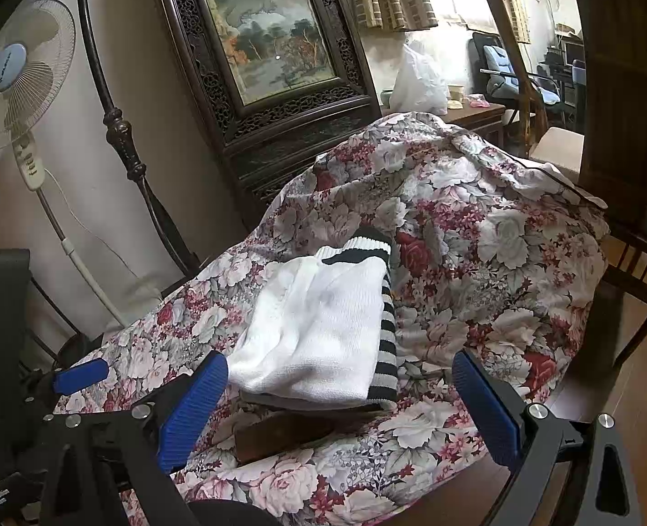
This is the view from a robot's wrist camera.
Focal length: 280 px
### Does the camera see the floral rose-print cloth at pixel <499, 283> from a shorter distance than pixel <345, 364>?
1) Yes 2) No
2) No

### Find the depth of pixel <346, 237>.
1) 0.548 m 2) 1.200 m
1) 0.548 m

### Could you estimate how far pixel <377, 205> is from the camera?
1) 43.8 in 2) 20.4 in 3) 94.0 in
2) 20.4 in

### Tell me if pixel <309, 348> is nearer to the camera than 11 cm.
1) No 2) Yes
1) No

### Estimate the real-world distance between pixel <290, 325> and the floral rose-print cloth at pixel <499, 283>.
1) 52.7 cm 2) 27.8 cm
2) 27.8 cm

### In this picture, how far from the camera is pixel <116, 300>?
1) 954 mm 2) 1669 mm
1) 954 mm

